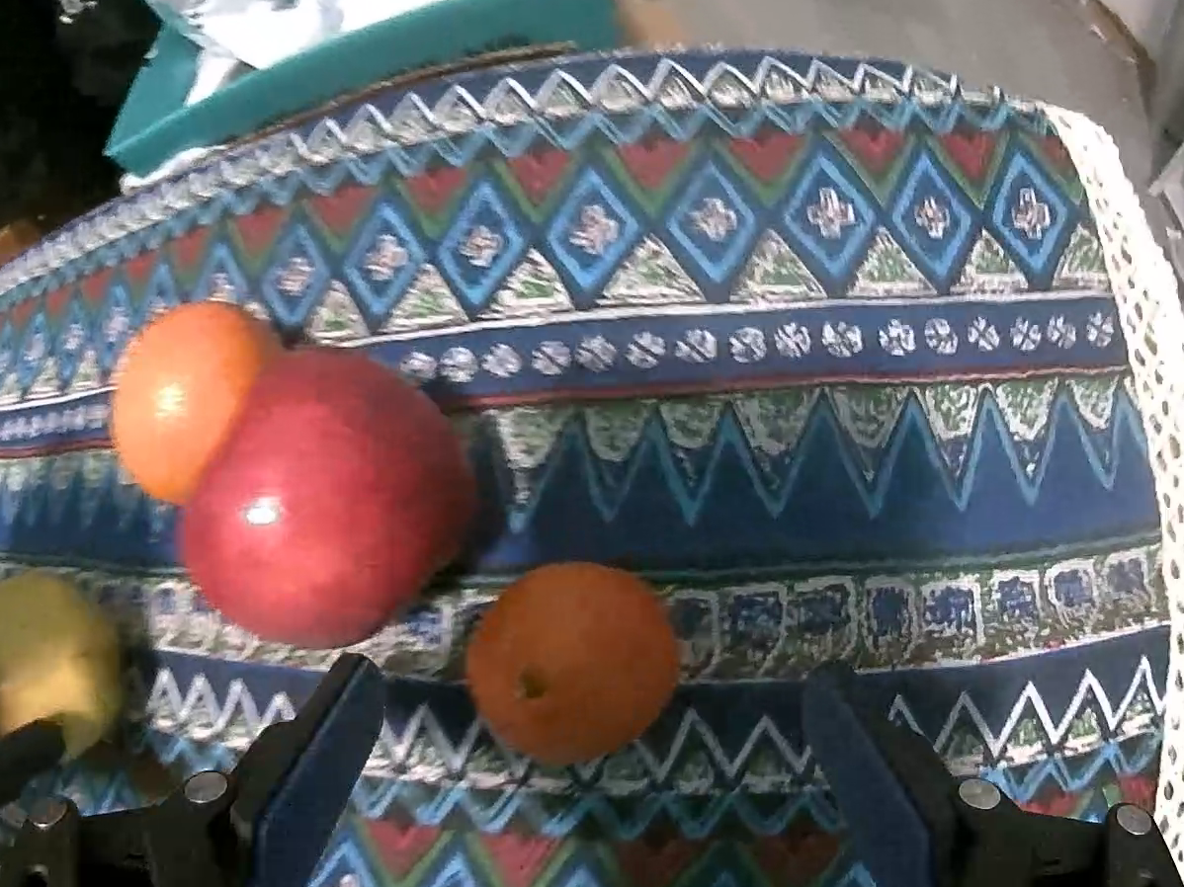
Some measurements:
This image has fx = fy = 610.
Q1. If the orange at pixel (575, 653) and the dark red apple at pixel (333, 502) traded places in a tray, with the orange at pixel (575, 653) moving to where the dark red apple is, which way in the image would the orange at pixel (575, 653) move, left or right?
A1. left

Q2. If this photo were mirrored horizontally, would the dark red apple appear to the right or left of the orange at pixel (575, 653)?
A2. right

